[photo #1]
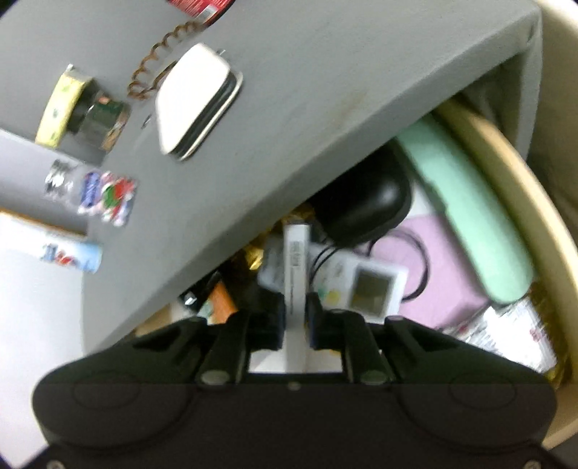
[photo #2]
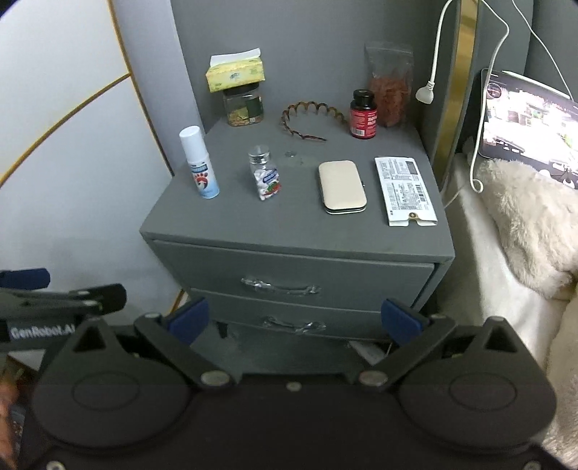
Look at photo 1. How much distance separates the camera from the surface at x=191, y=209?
14.2 cm

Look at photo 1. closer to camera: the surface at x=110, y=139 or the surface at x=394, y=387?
the surface at x=394, y=387

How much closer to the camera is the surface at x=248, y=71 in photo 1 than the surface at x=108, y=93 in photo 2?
25.6 cm

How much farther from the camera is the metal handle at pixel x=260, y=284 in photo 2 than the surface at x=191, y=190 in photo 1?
29.9 cm

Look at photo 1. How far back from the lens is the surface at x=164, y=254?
15.3 cm

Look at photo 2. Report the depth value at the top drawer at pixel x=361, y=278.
39.2 cm

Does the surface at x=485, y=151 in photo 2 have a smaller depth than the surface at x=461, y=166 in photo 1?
no

